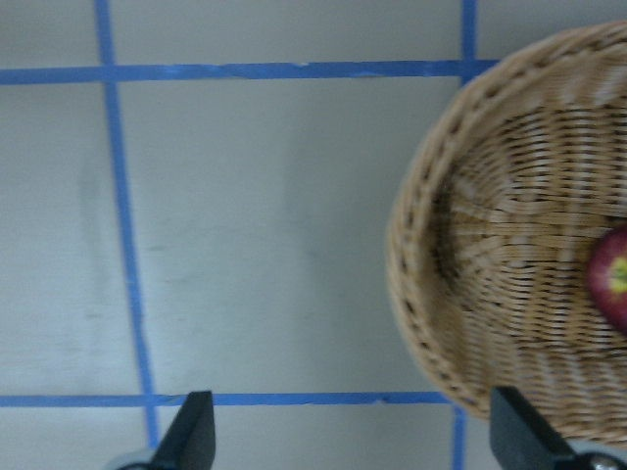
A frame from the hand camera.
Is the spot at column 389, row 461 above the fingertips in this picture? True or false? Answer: false
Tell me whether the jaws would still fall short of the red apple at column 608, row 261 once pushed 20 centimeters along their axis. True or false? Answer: false
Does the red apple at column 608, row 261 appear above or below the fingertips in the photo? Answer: above
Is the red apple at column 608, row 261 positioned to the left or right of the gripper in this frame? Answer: right
